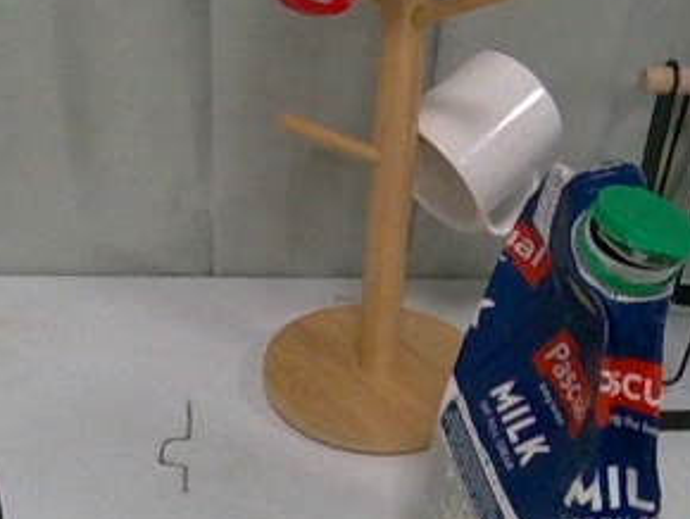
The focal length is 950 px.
Give me the range from the camera to point column 182, row 36.

approximately 52.2 centimetres

Tell me the distance from the camera to point column 39, row 182.

approximately 56.9 centimetres

Locate the milk and estimate the distance from the camera (centimetres).

column 548, row 484, 30.6 centimetres

